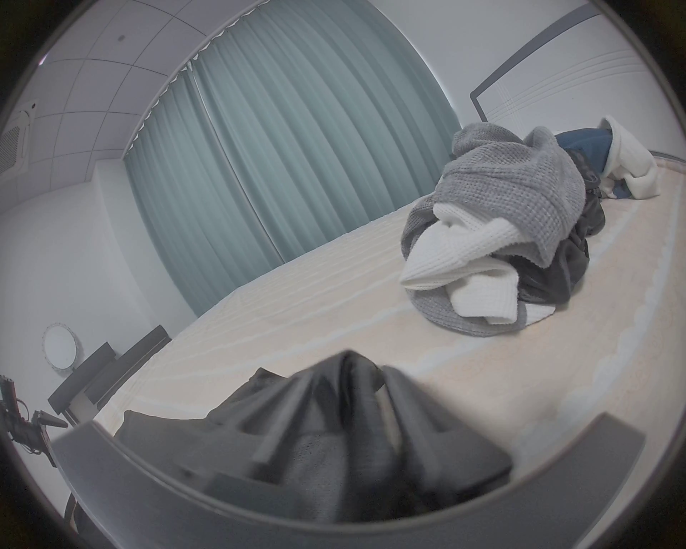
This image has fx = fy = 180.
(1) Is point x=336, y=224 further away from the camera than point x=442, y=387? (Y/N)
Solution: Y
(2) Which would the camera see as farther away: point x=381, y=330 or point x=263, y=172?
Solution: Point x=263, y=172
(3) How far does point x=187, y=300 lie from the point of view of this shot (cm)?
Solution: 198.3 centimeters
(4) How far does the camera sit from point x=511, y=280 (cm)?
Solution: 8.7 centimeters
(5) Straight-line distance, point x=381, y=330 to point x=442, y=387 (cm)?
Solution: 8.2 centimeters
